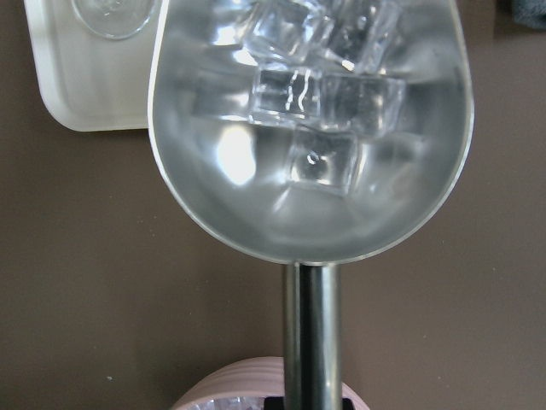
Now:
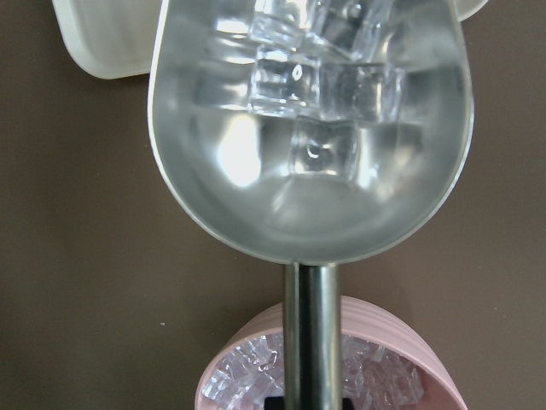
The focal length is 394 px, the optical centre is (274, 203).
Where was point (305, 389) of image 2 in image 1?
on the gripper
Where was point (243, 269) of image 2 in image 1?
[198, 326]
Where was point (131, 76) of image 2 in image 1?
[106, 131]
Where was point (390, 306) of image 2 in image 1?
hidden
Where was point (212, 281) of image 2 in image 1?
[165, 336]
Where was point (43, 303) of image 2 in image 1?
out of view
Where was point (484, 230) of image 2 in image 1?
[429, 301]
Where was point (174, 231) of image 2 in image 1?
[131, 283]
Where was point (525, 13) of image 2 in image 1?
hidden
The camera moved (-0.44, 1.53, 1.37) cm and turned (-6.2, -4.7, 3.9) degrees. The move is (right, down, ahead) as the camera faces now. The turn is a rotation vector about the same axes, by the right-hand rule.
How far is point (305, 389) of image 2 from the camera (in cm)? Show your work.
Same point in image 1: it moves with the camera, so can't triangulate
Estimated depth: about 10.4 cm
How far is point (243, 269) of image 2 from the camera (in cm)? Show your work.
Same point in image 1: (198, 326)
Lens distortion: small
With the camera's turn undone = (198, 326) rotated by (6.2, 4.7, -3.9) degrees = (239, 283)
Shift in y = 283 - 269 = 14 px
Pixels from centre = 283 - 203 = 80 px
Depth = (focal length * move down - pixels from centre * move ahead) / shift = (394 * 1.53 - 80 * 1.37) / 14 = (602.82 - 109.6) / 14 = 493.22 / 14 = 35.2 cm
